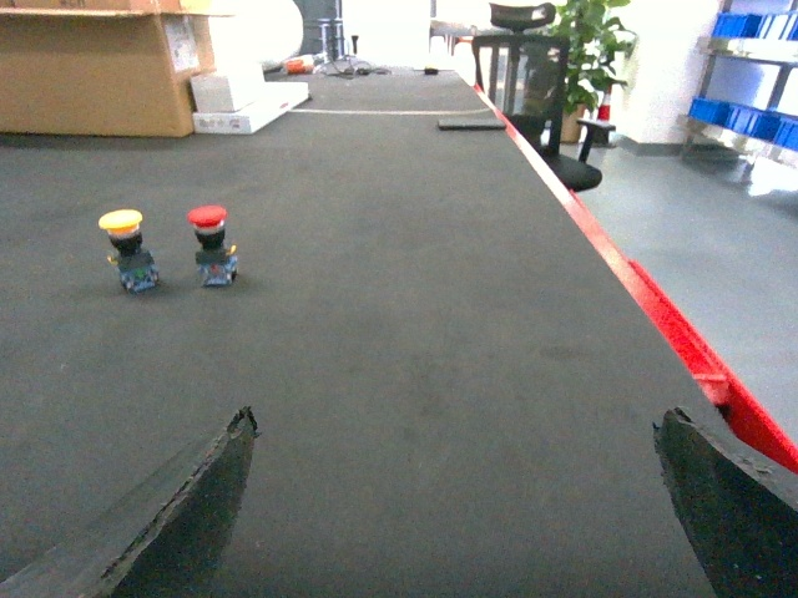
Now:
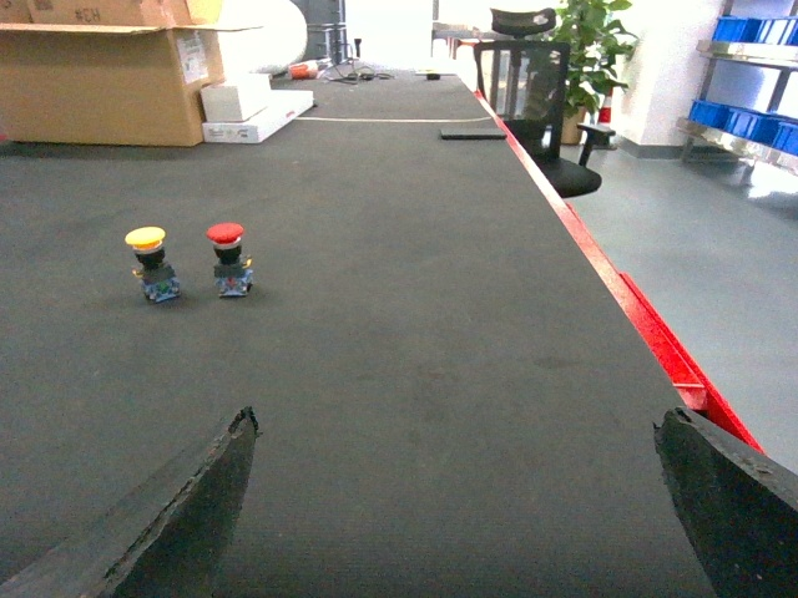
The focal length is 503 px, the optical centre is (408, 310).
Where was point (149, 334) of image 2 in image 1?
[123, 324]
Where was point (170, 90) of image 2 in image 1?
[157, 78]
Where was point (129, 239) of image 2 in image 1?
[102, 223]
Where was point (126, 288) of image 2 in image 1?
[101, 277]
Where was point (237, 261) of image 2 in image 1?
[220, 246]
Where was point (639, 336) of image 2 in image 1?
[653, 326]
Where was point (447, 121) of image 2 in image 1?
[445, 112]
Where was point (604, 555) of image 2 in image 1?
[624, 565]
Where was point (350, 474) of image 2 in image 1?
[338, 474]
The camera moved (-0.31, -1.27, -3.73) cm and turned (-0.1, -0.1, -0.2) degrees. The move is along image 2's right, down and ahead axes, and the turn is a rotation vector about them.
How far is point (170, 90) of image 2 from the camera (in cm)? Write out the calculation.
Same point in image 1: (157, 78)
Lens distortion: small
With the camera's turn undone = (157, 78) rotated by (0.1, 0.1, 0.2) degrees = (159, 76)
Shift in y = 76 − 90 = -14 px
Pixels from centre = 76 − 310 = -234 px
Depth = (focal length × move down − pixels from centre × move ahead) / shift = (503 × (-1.27) − (-234) × (-3.73)) / (-14) = (-638.81 − 872.82) / (-14) = -1511.63 / (-14) = 108.0 cm
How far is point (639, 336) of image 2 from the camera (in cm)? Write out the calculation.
Same point in image 1: (653, 326)
Lens distortion: small
With the camera's turn undone = (653, 326) rotated by (0.1, 0.1, 0.2) degrees = (654, 326)
Shift in x = 654 − 639 = 15 px
Pixels from centre = 654 − 408 = 246 px
Depth = (focal length × move right − pixels from centre × move ahead) / shift = (503 × (-0.31) − 246 × (-3.73)) / 15 = (-155.93 − (-917.58)) / 15 = 761.65 / 15 = 50.8 cm
